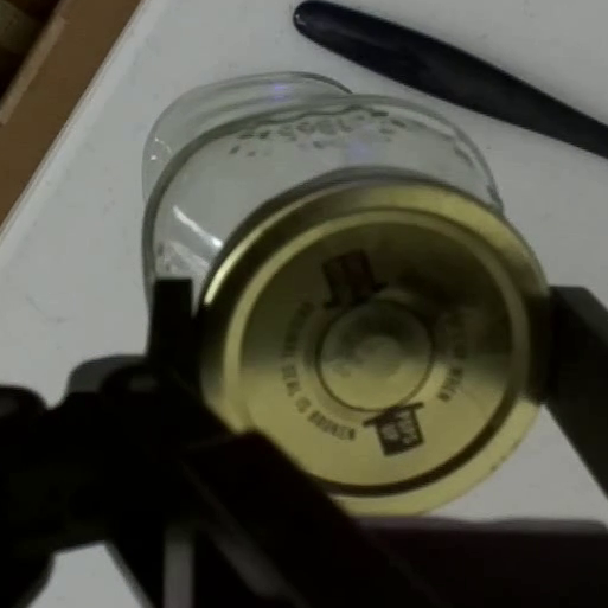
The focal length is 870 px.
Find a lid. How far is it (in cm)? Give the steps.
Pixel: (373, 293)
Endpoints: (237, 231), (524, 433)
Span in the image = √((524 − 237)² + (433 − 231)²) = 351 px
Real span ≈ 6.4 cm
Depth = focal length × real span / span in the image = 870 × 6.4 / 351 = 15.9 cm
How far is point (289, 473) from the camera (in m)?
0.095
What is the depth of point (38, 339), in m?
0.338
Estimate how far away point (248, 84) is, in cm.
31.8
